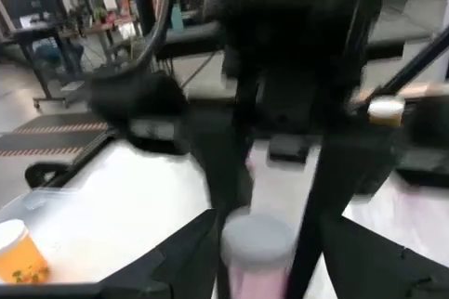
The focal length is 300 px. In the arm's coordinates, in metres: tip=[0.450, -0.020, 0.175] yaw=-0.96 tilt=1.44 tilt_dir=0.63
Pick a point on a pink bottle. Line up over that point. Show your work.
Pink bottle: pixel (257, 236)
Spot straight below the gripper: (271, 227)
Offset right in the image ≈ -0.005 m
Offset up in the image ≈ -0.004 m
Image right, in the arm's axes = (cos(yaw), sin(yaw)) = (cos(-0.96), sin(-0.96)) = (0.574, -0.819)
Image up, in the arm's axes = (-sin(yaw), cos(yaw)) = (0.819, 0.574)
Move = offset right * image right + offset up * image up = -0.005 * (0.574, -0.819) + (-0.004) * (0.819, 0.574) = (-0.006, 0.002) m
Goal = tip + move = (0.450, -0.020) + (-0.006, 0.002) = (0.444, -0.018) m
Distance to move = sqrt((-0.006)^2 + 0.002^2) = 0.006 m
Lined up to begin with (within 0.02 m)? 0.006 < 0.02, so yes
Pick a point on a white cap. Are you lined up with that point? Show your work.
White cap: pixel (0, 238)
Spot straight below the gripper: (271, 227)
Offset right in the image ≈ -0.262 m
Offset up in the image ≈ 0.138 m, ignoring height (the point only appears below the landing spot because of the viewpoint)
Image right, in the arm's axes = (cos(yaw), sin(yaw)) = (cos(-0.96), sin(-0.96)) = (0.574, -0.819)
Image up, in the arm's axes = (-sin(yaw), cos(yaw)) = (0.819, 0.574)
Move = offset right * image right + offset up * image up = -0.262 * (0.574, -0.819) + 0.138 * (0.819, 0.574) = (-0.037, 0.294) m
Goal = tip + move = (0.450, -0.020) + (-0.037, 0.294) = (0.413, 0.274) m
Distance to move = sqrt((-0.037)^2 + 0.294^2) = 0.296 m
Lined up (within 0.02 m)? 0.296 >= 0.02, so no
